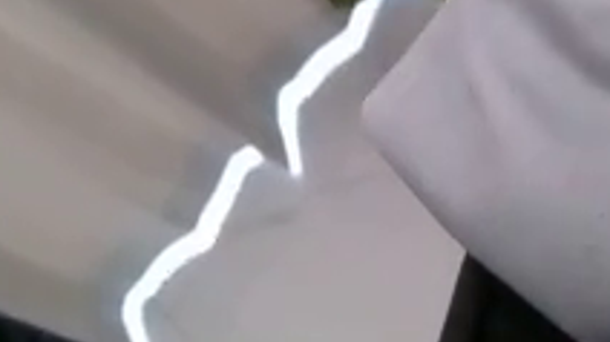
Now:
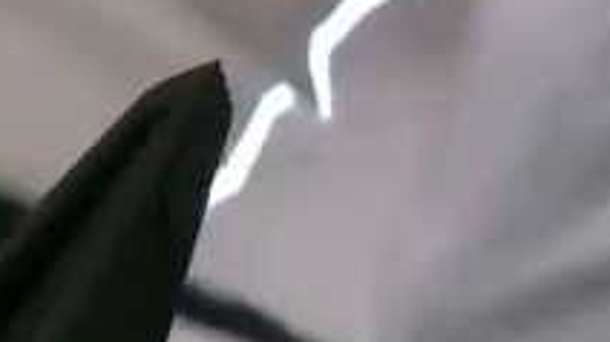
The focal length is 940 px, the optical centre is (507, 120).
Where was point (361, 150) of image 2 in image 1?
[335, 207]
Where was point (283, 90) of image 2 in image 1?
[250, 150]
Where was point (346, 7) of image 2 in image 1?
[313, 63]
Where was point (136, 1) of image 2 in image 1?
[103, 68]
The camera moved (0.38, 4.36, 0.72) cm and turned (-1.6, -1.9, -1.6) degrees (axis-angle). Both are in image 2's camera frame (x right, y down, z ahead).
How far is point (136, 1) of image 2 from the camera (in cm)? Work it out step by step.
Same point in image 1: (103, 68)
Lens distortion: small
Corrected for the turn = (103, 68) rotated by (1.6, 1.9, 1.6) degrees = (141, 32)
Parallax in y = 32 − 1 = 31 px
Pixels from centre = 32 − 120 = -88 px
Depth = (focal length × move down − pixels from centre × move ahead) ÷ parallax = (940 × 4.36 − (-88) × 0.72) ÷ 31 = (4098.4 − (-63.36)) ÷ 31 = 4161.76 ÷ 31 = 134.3 cm
